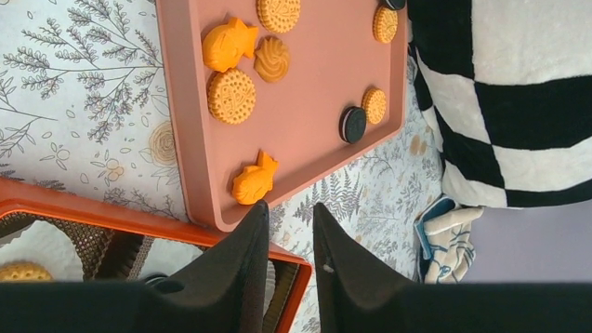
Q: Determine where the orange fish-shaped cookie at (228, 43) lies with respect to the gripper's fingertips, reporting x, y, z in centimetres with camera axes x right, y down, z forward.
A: (-5.4, -10.9, 17.3)
